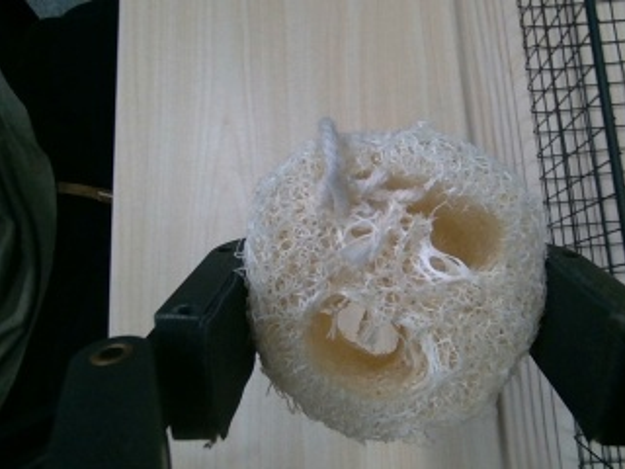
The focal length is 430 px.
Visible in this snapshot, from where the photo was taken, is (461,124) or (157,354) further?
(461,124)

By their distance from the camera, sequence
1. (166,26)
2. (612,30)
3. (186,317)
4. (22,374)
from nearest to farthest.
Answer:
(186,317) → (612,30) → (166,26) → (22,374)

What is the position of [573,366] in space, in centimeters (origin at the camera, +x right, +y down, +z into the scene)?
(4.7, 2.4, 7.3)

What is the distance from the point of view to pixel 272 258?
3.12 inches

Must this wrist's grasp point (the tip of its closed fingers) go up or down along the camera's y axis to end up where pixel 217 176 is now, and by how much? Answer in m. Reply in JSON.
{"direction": "up", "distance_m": 0.040}

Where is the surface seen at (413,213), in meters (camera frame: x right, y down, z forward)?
(0.019, -0.004, 0.079)

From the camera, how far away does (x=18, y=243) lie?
1.076ft

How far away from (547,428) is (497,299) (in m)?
0.18

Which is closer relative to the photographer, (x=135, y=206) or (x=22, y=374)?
(x=135, y=206)

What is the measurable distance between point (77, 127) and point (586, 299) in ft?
1.30

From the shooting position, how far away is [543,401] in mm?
205

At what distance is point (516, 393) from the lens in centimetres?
20.8

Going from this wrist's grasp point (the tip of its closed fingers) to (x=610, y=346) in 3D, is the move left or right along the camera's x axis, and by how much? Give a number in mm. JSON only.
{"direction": "right", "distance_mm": 29}

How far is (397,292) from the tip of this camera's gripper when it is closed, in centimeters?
3.6

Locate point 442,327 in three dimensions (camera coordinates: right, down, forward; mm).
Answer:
(24, 17, 75)

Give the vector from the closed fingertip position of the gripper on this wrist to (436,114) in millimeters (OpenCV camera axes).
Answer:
(52, -75, 126)

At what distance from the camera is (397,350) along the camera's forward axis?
0.08m

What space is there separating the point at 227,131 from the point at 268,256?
193mm

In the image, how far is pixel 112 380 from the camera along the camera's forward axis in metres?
0.06

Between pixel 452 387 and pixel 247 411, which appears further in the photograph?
pixel 247 411

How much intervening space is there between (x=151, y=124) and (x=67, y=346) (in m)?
0.20

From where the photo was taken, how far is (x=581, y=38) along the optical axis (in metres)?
0.23

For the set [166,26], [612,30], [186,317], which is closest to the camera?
[186,317]

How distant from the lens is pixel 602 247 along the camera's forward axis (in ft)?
0.69

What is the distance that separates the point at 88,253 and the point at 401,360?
1.143 ft

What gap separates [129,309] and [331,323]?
0.20 m

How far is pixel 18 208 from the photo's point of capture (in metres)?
0.34
